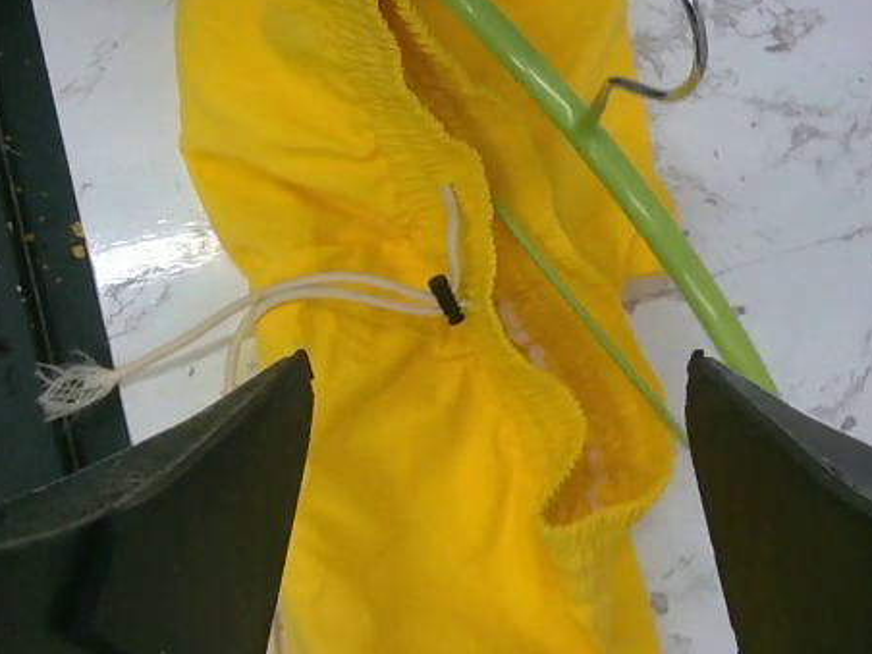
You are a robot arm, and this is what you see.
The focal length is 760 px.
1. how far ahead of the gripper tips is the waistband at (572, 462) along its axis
Roughly 0.074m
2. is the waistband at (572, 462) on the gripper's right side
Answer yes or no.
Yes
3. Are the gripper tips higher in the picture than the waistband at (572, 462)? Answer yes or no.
Yes
